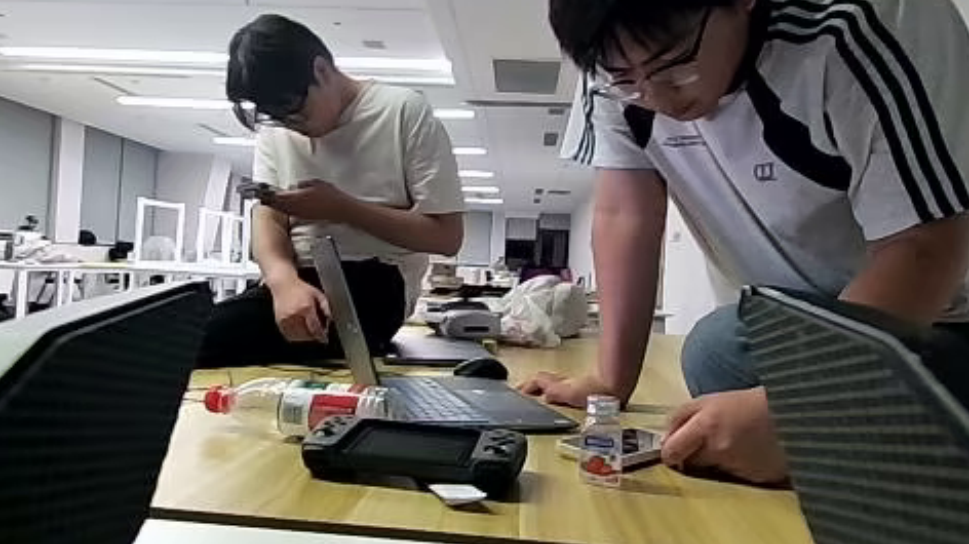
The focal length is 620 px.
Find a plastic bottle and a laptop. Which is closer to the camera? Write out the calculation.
Plastic bottle: pixel (276, 405), depth: about 67.8 cm
Laptop: pixel (499, 409), depth: about 83.6 cm
Comparison: 67.8 < 83.6
Answer: plastic bottle
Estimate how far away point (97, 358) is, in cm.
6.9
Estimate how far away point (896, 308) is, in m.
0.673
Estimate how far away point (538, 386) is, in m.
0.995
